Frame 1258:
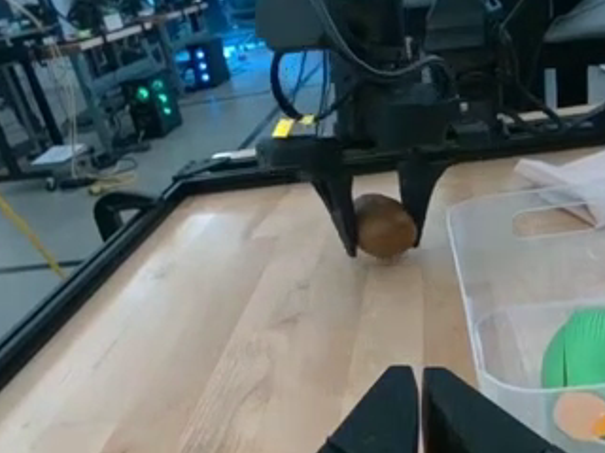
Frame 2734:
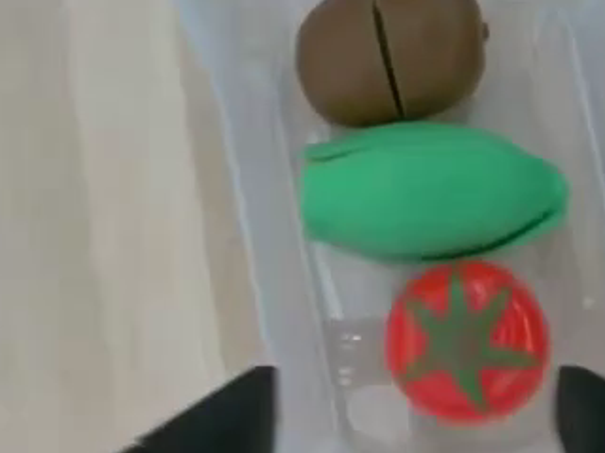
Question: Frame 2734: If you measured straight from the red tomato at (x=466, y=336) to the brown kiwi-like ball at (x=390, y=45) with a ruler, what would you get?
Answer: 0.096 metres

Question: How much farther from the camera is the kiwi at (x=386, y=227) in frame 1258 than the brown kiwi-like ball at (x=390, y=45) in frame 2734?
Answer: 0.293 metres

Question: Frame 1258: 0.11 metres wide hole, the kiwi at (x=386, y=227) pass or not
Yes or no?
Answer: Yes

